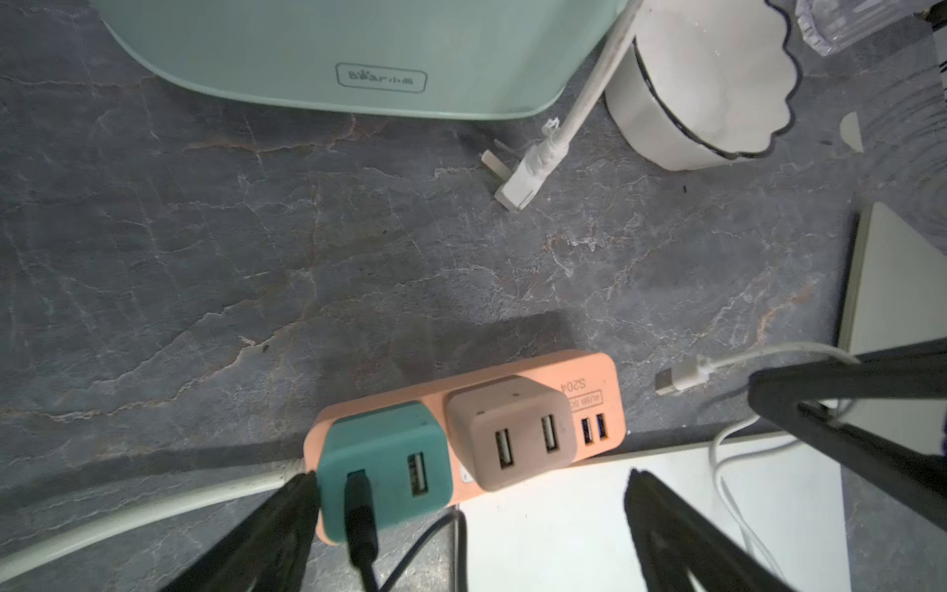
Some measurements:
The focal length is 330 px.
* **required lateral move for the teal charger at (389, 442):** Left.
